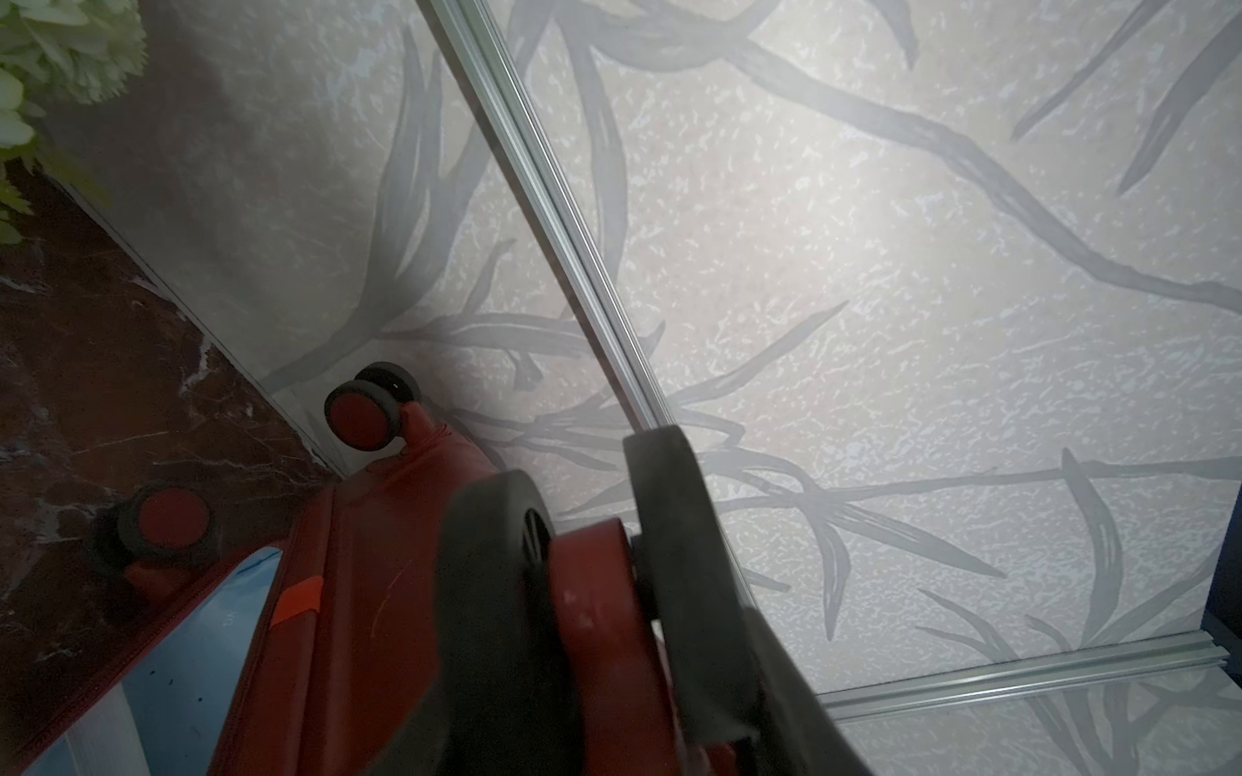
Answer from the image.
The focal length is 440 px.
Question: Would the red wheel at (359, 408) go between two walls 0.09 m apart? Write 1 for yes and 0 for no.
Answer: 1

